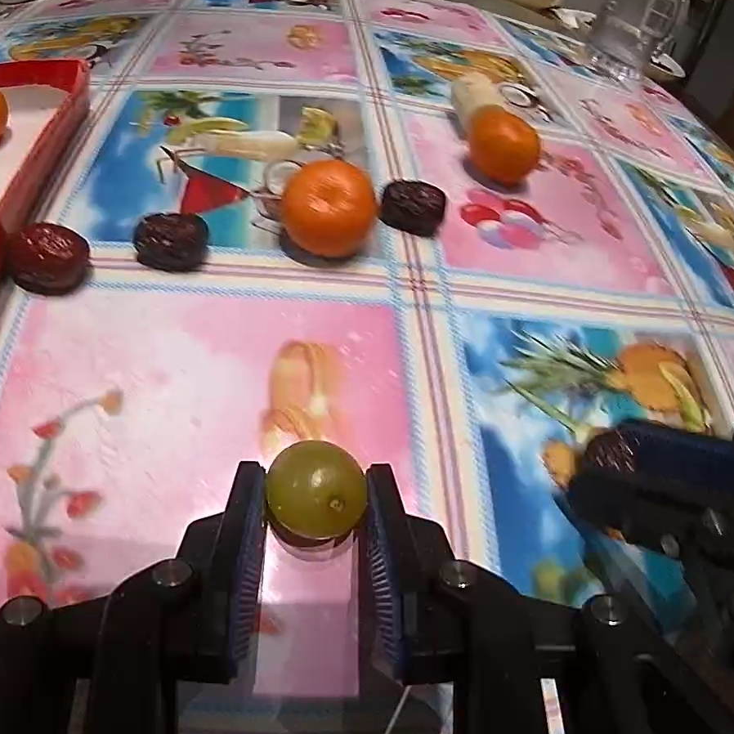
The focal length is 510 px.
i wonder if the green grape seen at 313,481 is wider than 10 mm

yes

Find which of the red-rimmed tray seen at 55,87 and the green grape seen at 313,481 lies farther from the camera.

red-rimmed tray

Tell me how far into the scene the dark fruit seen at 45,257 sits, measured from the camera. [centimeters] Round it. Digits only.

15

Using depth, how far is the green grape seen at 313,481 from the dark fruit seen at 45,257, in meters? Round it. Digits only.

0.11

